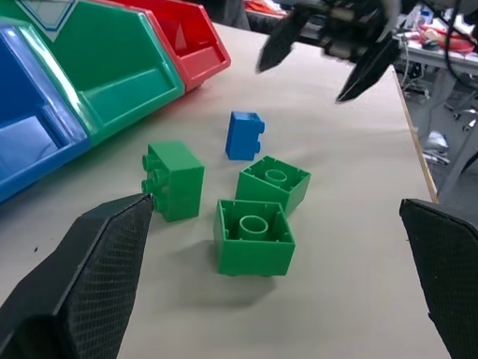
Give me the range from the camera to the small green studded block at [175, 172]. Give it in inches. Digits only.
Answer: 7.1
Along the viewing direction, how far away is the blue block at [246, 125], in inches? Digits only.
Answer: 10.2
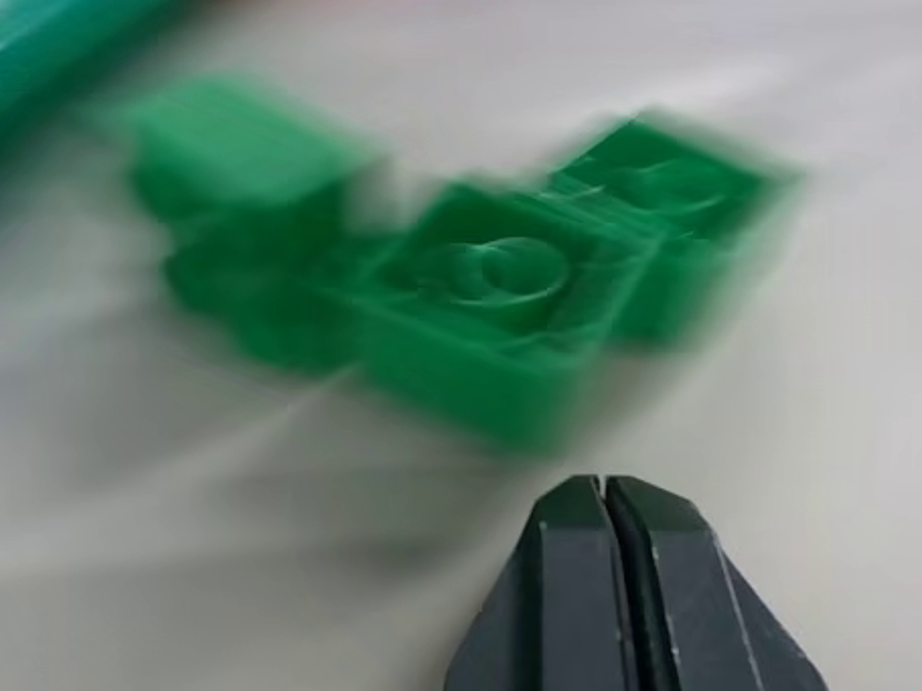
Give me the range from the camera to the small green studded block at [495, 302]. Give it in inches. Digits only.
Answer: 4.1
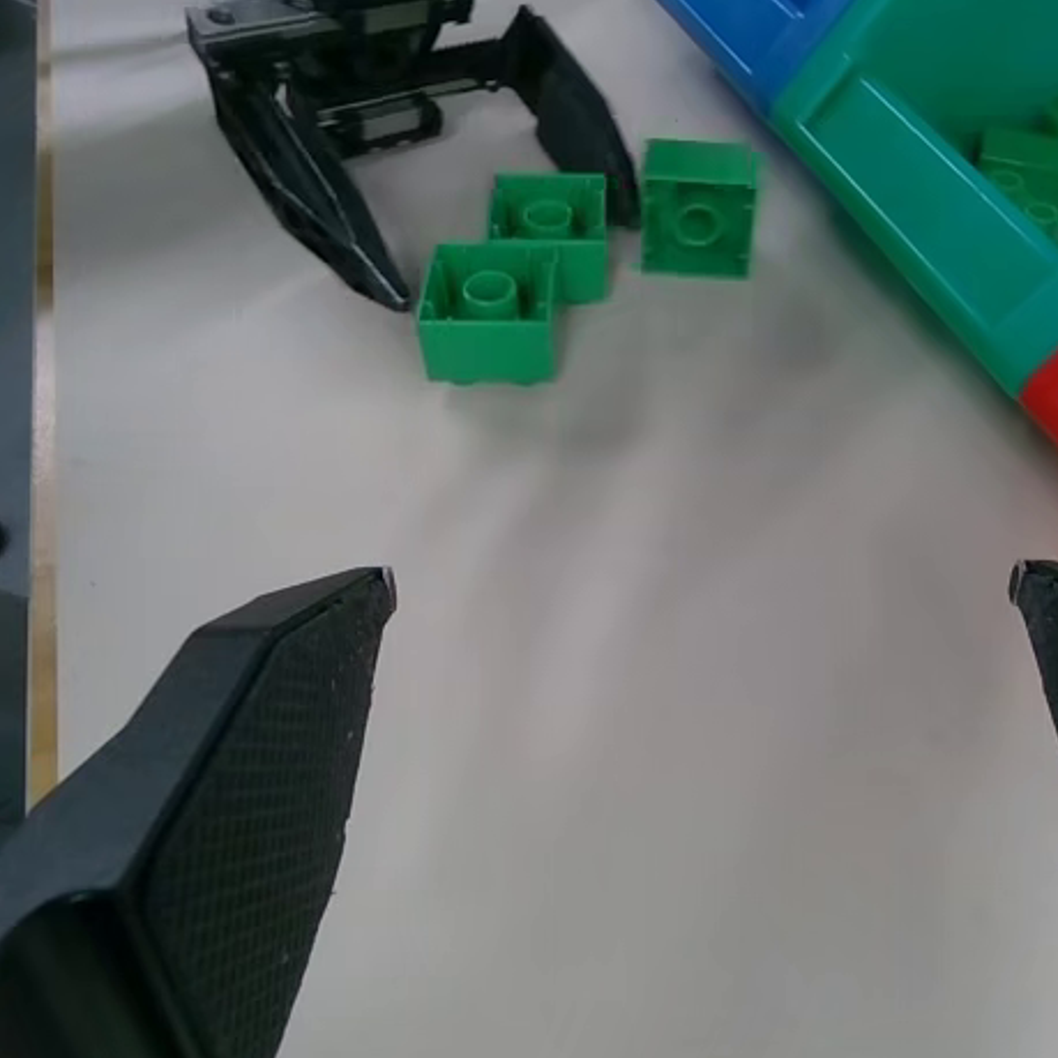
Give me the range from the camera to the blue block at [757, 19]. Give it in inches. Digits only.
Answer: 11.3
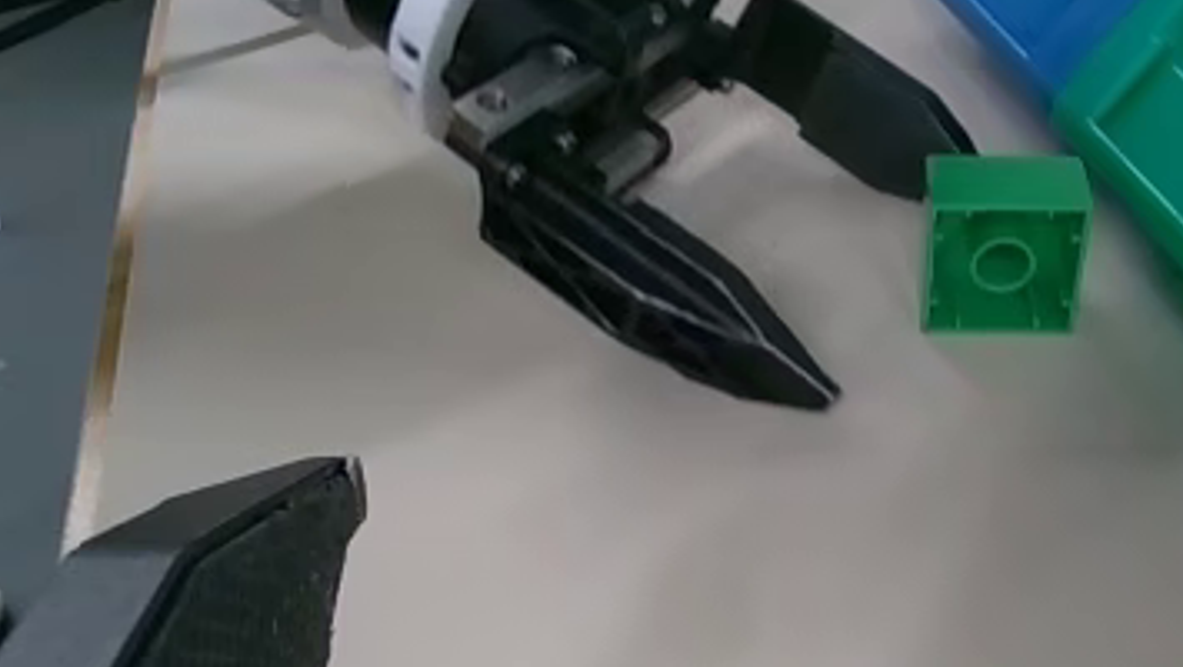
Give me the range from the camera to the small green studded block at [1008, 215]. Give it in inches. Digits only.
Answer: 10.4
